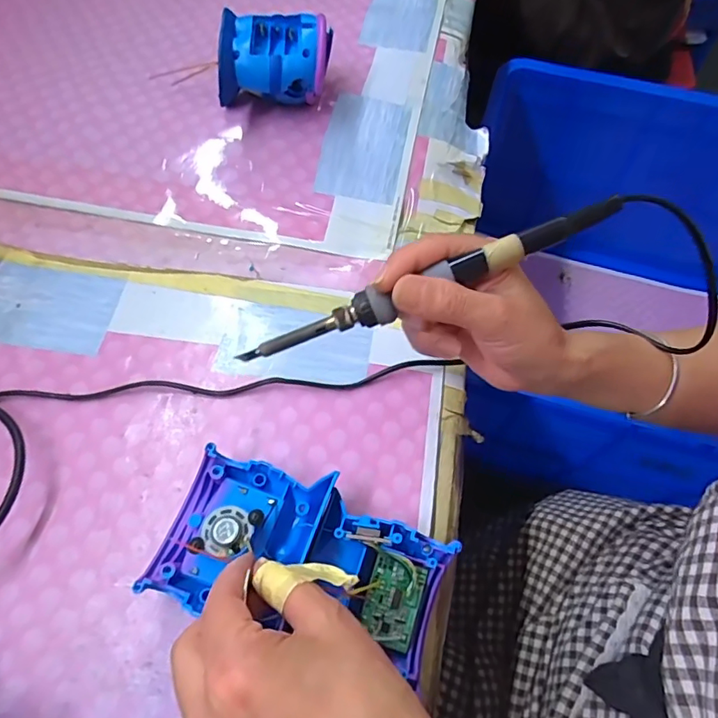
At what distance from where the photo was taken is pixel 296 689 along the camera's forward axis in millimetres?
202

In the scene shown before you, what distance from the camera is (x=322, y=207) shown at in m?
0.427

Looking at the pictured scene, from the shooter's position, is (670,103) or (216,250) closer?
(216,250)

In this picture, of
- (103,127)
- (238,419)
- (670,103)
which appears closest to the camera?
(238,419)

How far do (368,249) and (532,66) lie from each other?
460 millimetres

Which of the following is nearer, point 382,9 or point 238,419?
point 238,419

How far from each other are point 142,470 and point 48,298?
0.156m

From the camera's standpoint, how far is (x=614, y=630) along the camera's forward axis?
1.183ft

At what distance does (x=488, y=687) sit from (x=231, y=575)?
0.935 feet

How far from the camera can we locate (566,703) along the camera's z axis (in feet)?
1.152

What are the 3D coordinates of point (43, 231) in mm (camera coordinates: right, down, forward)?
(-251, -104, 429)

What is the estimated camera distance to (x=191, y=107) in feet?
1.499

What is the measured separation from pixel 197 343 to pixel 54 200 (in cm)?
18.9

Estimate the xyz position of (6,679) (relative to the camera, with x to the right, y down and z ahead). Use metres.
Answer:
(-0.187, 0.170, 0.302)

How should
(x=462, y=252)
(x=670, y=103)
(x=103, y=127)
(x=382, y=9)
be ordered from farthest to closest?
(x=670, y=103) → (x=382, y=9) → (x=103, y=127) → (x=462, y=252)

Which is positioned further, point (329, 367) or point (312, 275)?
point (312, 275)

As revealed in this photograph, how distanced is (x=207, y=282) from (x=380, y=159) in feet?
0.585

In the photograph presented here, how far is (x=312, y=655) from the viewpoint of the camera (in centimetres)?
21.4

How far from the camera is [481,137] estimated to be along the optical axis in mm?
465

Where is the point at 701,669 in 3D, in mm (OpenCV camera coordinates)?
(153, 138, 223)

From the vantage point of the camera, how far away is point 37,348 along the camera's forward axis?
383 mm

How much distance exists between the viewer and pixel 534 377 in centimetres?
28.3

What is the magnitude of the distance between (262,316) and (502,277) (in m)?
0.191
